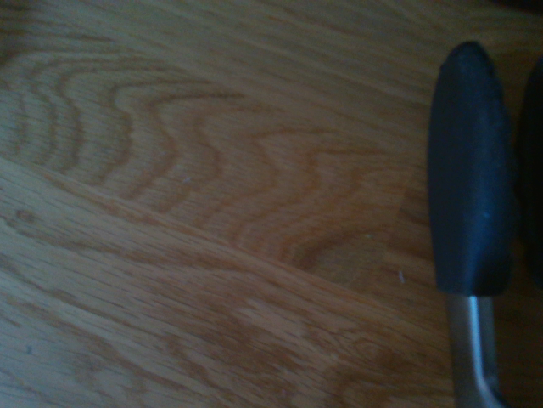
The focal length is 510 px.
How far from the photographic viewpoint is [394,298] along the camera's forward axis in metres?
0.172

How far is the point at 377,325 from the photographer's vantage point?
170 millimetres

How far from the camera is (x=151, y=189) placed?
6.79 inches

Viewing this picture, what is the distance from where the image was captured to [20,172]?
171mm

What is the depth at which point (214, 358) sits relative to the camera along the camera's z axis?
6.53 inches

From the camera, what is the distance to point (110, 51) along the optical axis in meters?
0.179

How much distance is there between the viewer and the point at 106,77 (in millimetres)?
178

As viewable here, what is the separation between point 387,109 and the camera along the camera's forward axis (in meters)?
0.182

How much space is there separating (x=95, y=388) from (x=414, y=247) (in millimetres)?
114

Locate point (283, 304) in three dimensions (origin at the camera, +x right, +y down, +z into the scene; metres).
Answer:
(0.004, 0.035, 0.169)

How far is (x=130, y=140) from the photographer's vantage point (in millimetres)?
175

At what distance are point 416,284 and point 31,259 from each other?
0.126 m

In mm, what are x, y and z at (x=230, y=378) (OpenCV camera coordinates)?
(-14, 57, 166)

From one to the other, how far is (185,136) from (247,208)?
33 millimetres

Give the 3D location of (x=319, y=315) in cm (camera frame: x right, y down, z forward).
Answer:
(1.5, 3.8, 16.9)

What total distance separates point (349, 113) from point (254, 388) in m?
0.098

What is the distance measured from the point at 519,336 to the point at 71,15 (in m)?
0.188

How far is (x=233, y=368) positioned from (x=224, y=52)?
107 mm
